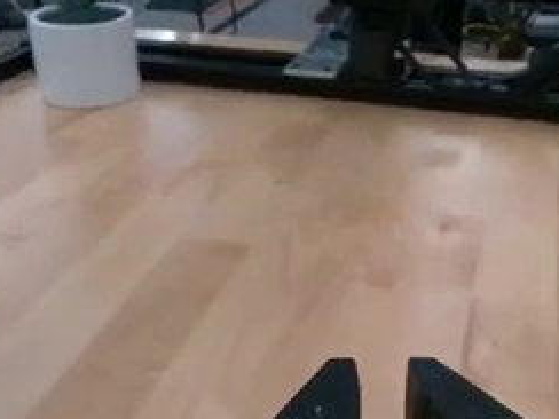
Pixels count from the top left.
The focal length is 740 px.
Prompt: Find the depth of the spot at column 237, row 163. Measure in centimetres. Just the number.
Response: 59

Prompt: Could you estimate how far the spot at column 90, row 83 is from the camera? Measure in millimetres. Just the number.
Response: 699

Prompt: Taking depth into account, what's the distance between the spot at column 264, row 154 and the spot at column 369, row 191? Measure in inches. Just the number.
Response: 4

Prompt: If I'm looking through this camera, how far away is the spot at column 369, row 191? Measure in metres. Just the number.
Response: 0.55

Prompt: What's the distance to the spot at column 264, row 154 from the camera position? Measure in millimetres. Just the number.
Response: 608

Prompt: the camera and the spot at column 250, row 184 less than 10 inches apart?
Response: No

